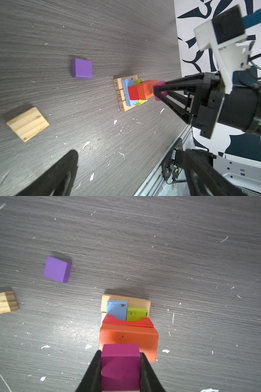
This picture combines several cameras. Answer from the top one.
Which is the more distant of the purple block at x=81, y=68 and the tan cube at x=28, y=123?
The purple block
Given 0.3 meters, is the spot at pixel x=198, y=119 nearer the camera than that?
Yes
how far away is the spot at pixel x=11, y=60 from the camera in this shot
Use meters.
0.135 meters
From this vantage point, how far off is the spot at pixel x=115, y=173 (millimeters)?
254 millimeters
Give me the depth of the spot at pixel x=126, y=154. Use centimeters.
28.3 centimeters
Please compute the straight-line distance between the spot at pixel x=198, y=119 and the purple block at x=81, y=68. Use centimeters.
19.4 centimeters
